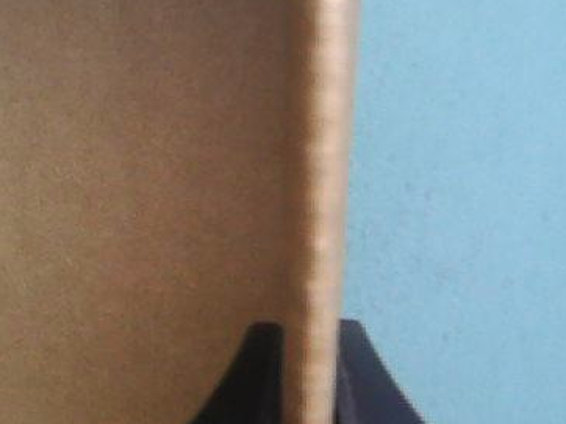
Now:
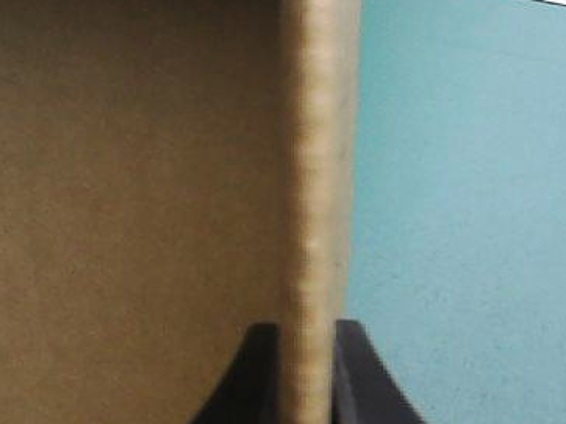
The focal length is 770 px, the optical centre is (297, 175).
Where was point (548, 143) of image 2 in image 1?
out of view
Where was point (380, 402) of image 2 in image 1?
on the gripper
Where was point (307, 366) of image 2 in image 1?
moved
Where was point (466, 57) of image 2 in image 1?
out of view
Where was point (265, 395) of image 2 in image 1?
on the gripper
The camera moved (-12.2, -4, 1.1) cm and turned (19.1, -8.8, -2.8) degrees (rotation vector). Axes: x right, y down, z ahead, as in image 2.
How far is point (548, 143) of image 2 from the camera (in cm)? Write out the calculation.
Match in image 1: out of view, so can't triangulate
Estimated depth ≈ 49.1 cm
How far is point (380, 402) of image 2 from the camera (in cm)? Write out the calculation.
Match in image 1: it moves with the camera, so can't triangulate
Estimated depth ≈ 9.3 cm
